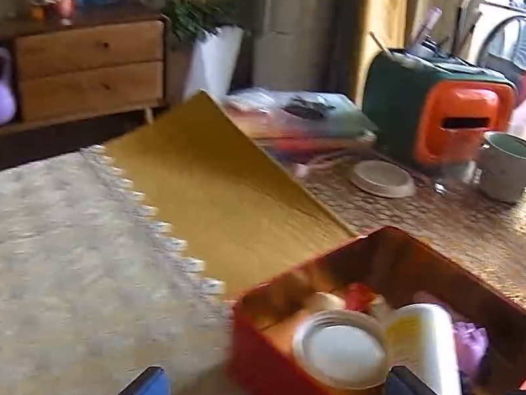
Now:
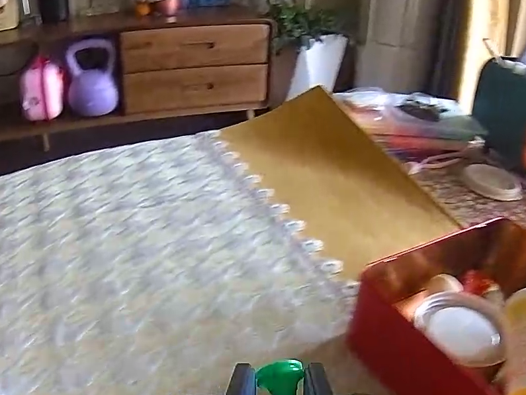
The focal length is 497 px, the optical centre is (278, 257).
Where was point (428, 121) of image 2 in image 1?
[315, 121]
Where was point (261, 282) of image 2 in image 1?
[140, 312]
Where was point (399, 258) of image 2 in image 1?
[276, 280]
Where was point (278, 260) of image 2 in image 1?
[158, 286]
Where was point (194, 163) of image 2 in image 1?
[77, 184]
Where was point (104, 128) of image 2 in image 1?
[4, 138]
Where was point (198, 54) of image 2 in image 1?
[94, 56]
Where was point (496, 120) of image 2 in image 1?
[385, 115]
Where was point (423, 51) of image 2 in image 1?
[322, 38]
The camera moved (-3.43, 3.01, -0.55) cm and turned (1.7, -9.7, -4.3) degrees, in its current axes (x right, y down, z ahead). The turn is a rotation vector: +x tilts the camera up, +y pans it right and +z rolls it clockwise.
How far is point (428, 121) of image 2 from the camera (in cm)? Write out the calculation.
Same point in image 1: (315, 121)
Lens distortion: too large to triangulate
Depth ≈ 63.6 cm
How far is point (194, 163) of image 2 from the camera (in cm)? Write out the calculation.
Same point in image 1: (77, 184)
Lens distortion: too large to triangulate
Depth ≈ 59.4 cm
